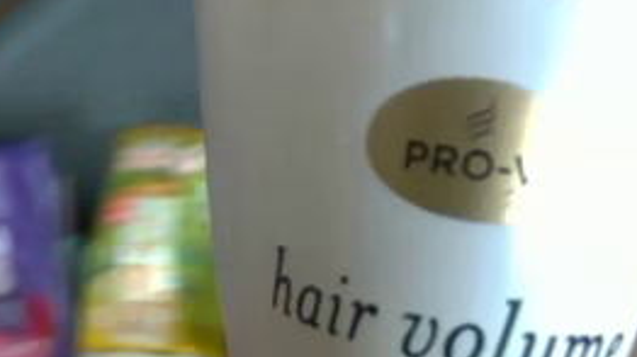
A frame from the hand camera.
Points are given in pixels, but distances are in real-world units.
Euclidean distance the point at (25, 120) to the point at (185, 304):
15.1 centimetres
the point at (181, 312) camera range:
37.2 centimetres
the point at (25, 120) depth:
44.2 centimetres
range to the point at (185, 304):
37.3 centimetres
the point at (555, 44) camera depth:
4.6 centimetres
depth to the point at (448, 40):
4.7 centimetres
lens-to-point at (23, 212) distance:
37.6 centimetres
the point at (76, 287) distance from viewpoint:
38.8 centimetres
